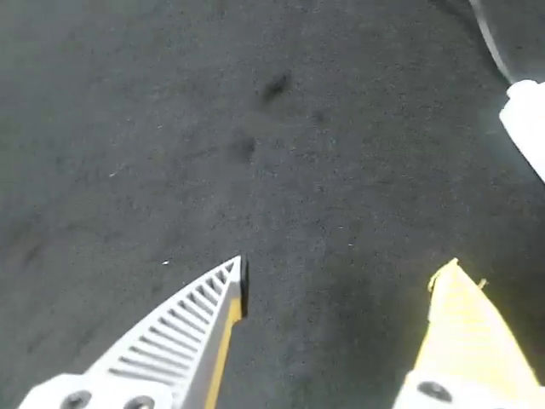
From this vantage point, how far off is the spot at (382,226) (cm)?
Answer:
18.7 cm
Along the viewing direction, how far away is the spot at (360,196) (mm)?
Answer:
193 mm
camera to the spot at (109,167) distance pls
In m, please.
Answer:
0.217 m
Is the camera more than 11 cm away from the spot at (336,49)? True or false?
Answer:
True
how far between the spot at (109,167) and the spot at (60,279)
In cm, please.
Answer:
6.4 cm
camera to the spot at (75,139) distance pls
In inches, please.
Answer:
8.9 in
